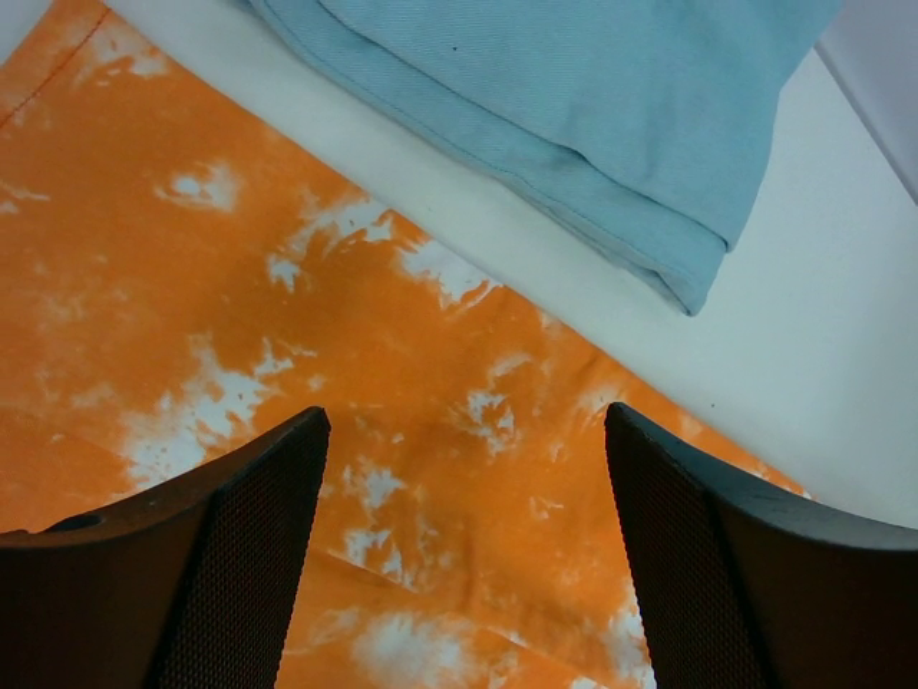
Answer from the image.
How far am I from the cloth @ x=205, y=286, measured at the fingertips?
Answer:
151 millimetres
